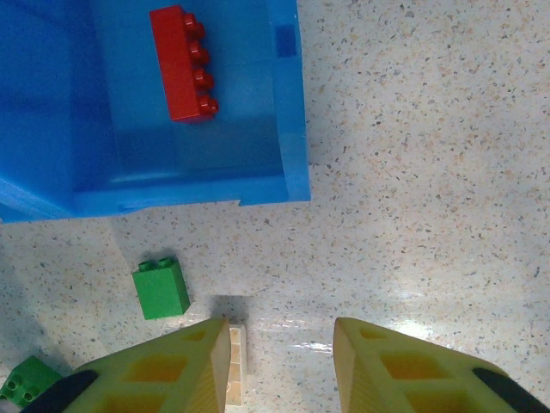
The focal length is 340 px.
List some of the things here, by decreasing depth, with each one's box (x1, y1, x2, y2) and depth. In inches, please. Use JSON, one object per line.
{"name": "green toy block", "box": [0, 356, 62, 408], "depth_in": 10.8}
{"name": "green toy block", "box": [133, 257, 190, 320], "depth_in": 9.7}
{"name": "blue plastic bin", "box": [0, 0, 310, 222], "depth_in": 8.4}
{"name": "red toy block", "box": [150, 6, 219, 123], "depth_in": 7.7}

